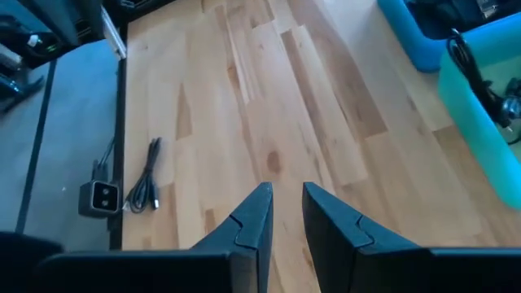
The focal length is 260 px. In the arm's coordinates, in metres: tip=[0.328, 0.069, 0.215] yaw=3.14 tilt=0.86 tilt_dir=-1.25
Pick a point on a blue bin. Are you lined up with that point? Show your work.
Blue bin: at (424, 49)
Where the gripper would land, going straight down: (343, 243)
Error right in the image ~ 0.124 m
Error up in the image ~ 0.208 m
Image right, in the arm's axes = (cos(yaw), sin(yaw)) = (cos(3.14), sin(3.14)) = (-1.000, 0.002)
Image up, in the arm's axes = (-sin(yaw), cos(yaw)) = (-0.002, -1.000)
Move = error right * image right + error up * image up = 0.124 * (-1.000, 0.002) + 0.208 * (-0.002, -1.000) = (-0.124, -0.208) m
Goal = tip + move = (0.328, 0.069) + (-0.124, -0.208) = (0.204, -0.139) m
Length of the move = sqrt((-0.124)**2 + (-0.208)**2) = 0.242 m
Lined up (within 0.02 m)? 0.242 >= 0.02, so no
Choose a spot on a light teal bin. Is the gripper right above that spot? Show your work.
Light teal bin: at (496, 47)
Where the gripper would land, going straight down: (343, 243)
Error right in the image ~ 0.200 m
Error up in the image ~ 0.203 m
Image right, in the arm's axes = (cos(yaw), sin(yaw)) = (cos(3.14), sin(3.14)) = (-1.000, 0.002)
Image up, in the arm's axes = (-sin(yaw), cos(yaw)) = (-0.002, -1.000)
Move = error right * image right + error up * image up = 0.200 * (-1.000, 0.002) + 0.203 * (-0.002, -1.000) = (-0.200, -0.203) m
Goal = tip + move = (0.328, 0.069) + (-0.200, -0.203) = (0.128, -0.134) m
Length of the move = sqrt((-0.200)**2 + (-0.203)**2) = 0.285 m
Lined up (within 0.02 m)? 0.285 >= 0.02, so no
